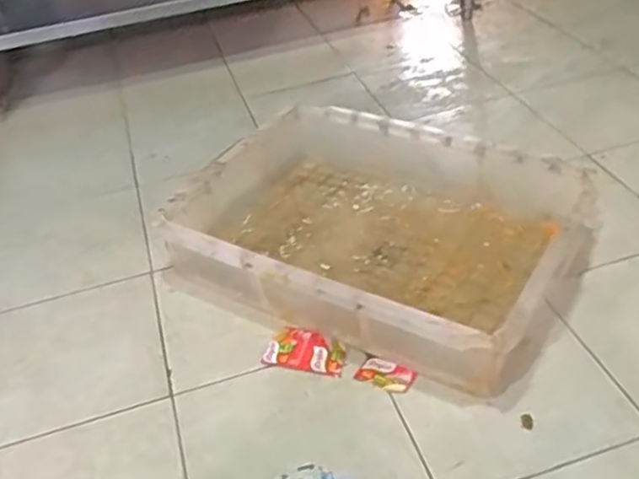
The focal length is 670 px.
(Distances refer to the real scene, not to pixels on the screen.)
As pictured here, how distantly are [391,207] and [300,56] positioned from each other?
2.680ft

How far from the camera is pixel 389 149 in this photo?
1.345m

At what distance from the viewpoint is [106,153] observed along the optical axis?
157.4 cm

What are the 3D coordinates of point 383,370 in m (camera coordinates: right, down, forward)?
(0.095, 0.195, 1.001)

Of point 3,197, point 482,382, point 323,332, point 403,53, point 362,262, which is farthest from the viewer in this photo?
point 403,53

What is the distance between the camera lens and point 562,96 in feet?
5.349

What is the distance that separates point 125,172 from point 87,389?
61.8cm

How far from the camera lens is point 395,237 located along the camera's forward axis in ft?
4.061

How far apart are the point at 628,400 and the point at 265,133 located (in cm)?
84.9

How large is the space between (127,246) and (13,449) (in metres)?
0.463

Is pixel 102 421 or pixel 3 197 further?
pixel 3 197

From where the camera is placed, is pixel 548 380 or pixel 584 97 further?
pixel 584 97

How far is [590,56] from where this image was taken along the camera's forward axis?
1779mm

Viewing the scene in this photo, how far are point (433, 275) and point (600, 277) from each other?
0.890 feet

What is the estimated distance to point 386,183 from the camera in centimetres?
135.8

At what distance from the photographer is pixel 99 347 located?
1.108 metres

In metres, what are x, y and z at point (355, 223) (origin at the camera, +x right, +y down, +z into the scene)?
(0.068, -0.031, 1.281)

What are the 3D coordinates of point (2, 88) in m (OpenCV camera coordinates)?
(-0.981, -0.468, 2.082)

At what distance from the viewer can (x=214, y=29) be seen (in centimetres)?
212.7

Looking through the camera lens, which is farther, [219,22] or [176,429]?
[219,22]

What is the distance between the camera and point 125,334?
1121 mm

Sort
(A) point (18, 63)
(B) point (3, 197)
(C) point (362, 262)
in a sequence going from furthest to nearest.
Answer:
1. (A) point (18, 63)
2. (B) point (3, 197)
3. (C) point (362, 262)

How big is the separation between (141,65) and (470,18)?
3.424ft
